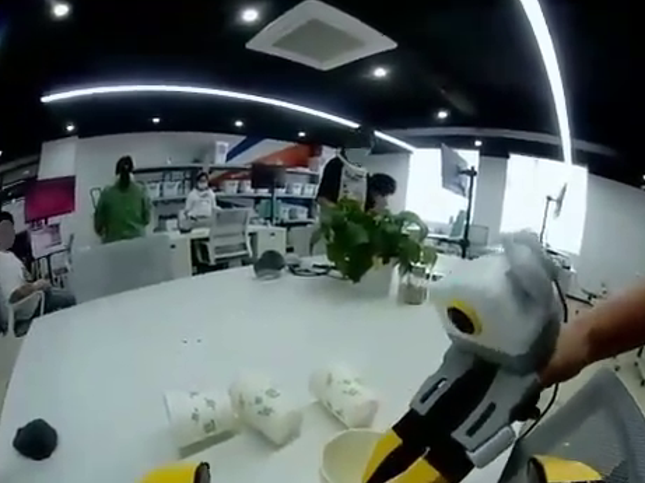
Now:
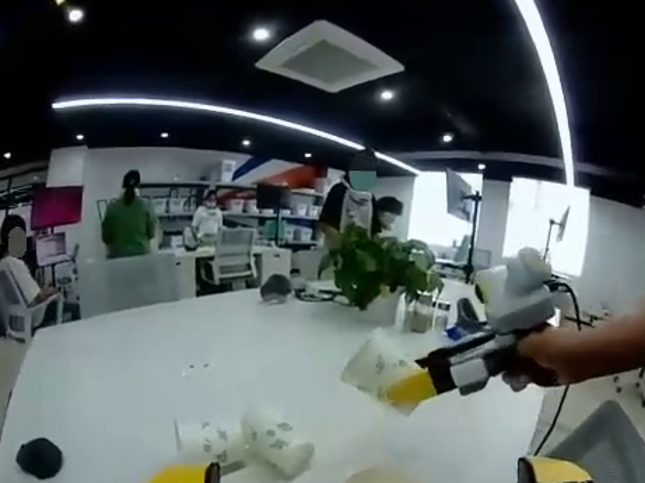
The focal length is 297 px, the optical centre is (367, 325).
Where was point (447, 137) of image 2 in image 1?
[442, 114]
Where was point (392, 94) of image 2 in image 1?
[385, 71]
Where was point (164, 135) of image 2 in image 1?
[156, 120]
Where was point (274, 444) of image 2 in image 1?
[262, 411]
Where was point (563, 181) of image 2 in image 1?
[560, 158]
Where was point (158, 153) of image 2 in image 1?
[151, 138]
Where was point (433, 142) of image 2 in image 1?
[428, 118]
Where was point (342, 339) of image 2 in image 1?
[335, 312]
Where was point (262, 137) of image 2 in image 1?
[255, 118]
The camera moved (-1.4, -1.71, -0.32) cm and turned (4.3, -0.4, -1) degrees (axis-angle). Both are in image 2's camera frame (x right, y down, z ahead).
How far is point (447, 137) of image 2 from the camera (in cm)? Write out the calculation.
Match in image 1: (442, 114)
Lens distortion: too large to triangulate
Estimated depth ~ 417.5 cm
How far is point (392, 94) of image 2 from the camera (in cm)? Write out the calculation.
Match in image 1: (385, 71)
Lens distortion: too large to triangulate
Estimated depth ~ 298.4 cm
